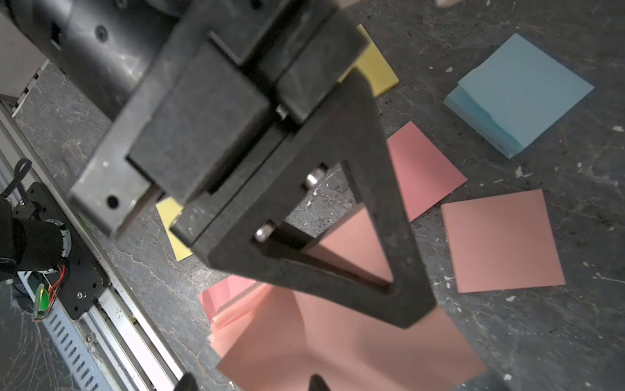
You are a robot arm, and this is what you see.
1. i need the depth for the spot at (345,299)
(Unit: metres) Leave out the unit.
0.101
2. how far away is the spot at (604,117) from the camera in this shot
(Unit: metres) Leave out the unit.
0.317
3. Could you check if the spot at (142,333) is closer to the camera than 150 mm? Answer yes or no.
No.
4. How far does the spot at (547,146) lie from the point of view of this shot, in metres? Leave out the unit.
0.317
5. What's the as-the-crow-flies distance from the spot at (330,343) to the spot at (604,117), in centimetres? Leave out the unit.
33.3
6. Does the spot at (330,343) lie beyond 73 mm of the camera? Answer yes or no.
Yes.
